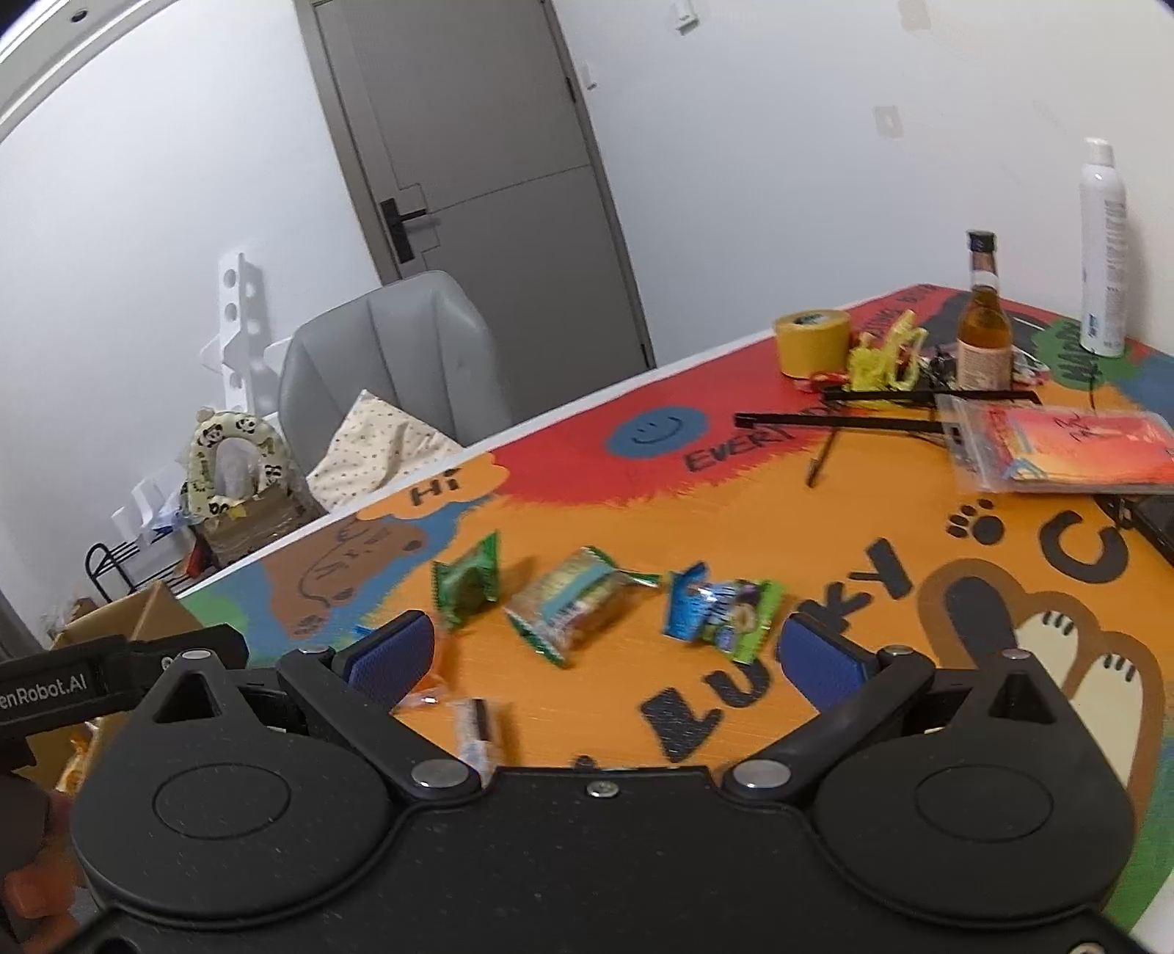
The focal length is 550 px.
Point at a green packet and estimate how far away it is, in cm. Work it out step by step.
Position in the image: (577, 597)
Edges: (528, 642), (616, 565)
Size in pixels = sqrt((616 - 528)^2 + (642 - 565)^2) = 117 px
True size: about 6.8 cm
Distance = focal length * true size / size in pixels = 550 * 6.8 / 117 = 32.0 cm
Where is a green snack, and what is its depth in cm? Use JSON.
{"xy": [467, 584], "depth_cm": 34.0}
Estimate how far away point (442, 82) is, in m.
1.462
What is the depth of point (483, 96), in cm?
153.2
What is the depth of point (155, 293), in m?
1.378
